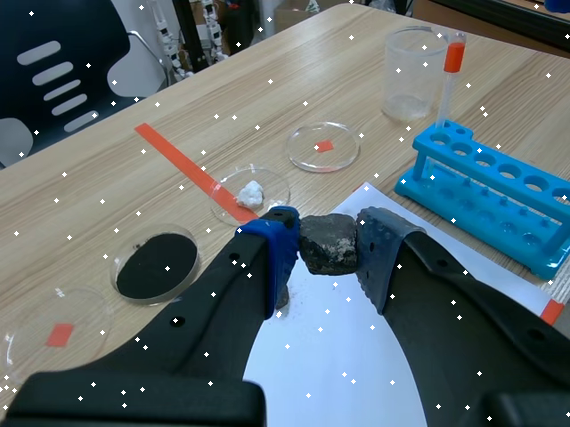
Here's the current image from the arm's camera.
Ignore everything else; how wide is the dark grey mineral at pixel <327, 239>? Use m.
0.022 m
